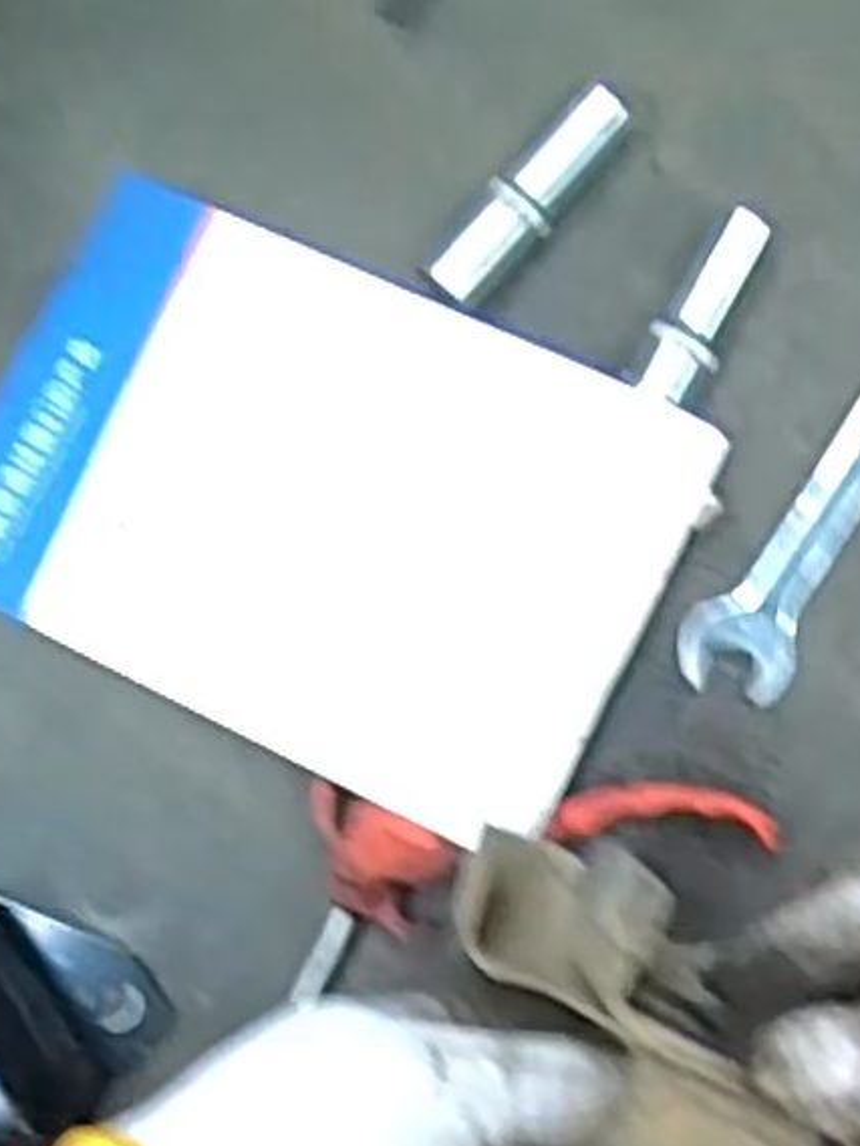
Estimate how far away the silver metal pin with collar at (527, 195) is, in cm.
47.1
